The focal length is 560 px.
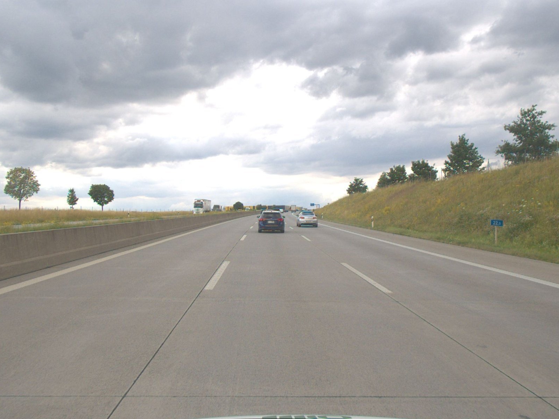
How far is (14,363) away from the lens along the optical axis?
5.52 metres

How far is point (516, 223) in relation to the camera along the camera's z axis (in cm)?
2910

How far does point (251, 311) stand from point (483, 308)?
12.0 ft

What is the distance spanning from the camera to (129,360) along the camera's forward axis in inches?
224

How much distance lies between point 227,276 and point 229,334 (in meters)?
6.13

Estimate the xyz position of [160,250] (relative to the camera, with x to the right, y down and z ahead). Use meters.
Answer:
(-4.44, 1.44, 20.99)

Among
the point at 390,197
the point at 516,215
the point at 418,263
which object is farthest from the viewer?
the point at 390,197

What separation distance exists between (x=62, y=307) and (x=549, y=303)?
7.81 meters

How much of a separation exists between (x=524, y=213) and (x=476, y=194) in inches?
657

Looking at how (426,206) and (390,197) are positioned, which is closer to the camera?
(426,206)

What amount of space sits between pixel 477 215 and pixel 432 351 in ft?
103

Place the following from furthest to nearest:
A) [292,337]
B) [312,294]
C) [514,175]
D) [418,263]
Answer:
1. [514,175]
2. [418,263]
3. [312,294]
4. [292,337]

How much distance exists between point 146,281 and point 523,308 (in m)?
7.31

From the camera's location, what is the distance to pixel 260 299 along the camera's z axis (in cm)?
947

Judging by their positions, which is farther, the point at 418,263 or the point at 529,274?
the point at 418,263

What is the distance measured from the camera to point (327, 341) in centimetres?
664

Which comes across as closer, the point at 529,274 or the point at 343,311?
the point at 343,311

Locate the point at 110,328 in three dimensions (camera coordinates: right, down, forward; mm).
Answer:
(-2140, 1438, 7137)

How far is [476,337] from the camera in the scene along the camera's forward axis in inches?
270

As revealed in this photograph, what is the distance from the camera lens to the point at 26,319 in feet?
25.4

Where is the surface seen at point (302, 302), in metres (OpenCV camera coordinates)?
(0.37, 1.46, 9.31)

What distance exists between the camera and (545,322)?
7.90 m

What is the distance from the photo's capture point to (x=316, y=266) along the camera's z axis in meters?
15.3
